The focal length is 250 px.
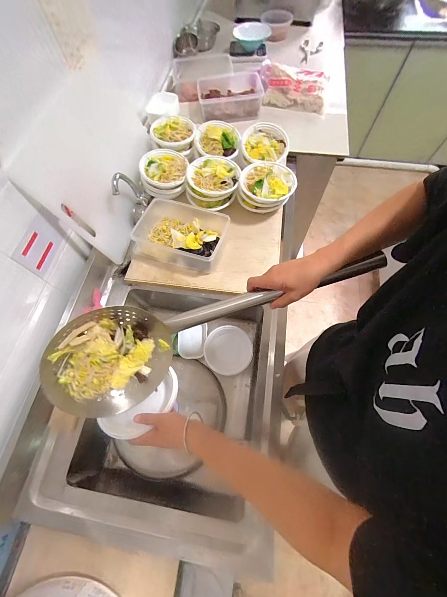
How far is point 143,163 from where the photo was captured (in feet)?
2.565

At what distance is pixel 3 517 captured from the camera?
561mm

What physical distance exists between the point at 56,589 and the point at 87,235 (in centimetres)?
72.9

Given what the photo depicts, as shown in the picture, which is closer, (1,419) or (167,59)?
(1,419)

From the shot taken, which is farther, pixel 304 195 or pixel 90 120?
pixel 304 195

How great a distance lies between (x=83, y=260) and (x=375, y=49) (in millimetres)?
1811

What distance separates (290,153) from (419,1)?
1192 millimetres

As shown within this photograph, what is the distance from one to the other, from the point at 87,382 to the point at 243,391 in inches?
18.55

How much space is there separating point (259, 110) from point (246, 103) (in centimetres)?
8.0

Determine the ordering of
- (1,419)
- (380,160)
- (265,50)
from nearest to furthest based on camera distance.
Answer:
(1,419) < (265,50) < (380,160)

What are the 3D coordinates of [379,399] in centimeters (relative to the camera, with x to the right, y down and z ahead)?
(16.8, 10.9, 26.8)

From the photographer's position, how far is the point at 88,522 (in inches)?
21.12

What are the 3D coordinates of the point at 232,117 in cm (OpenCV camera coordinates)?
(3.8, -76.7, 105.6)

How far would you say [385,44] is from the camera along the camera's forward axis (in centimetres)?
133.0

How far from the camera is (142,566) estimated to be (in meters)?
0.584

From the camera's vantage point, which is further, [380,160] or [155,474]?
[380,160]

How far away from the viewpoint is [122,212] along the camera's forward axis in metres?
0.807

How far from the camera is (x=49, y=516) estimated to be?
0.536 m

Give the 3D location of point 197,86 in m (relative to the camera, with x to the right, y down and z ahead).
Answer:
(-0.108, -0.891, 1.046)

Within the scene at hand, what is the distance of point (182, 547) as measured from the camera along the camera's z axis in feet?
1.661

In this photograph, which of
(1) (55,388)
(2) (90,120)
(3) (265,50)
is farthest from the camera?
(3) (265,50)

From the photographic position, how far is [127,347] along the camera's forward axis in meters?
0.487

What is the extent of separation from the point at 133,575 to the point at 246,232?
3.011 ft
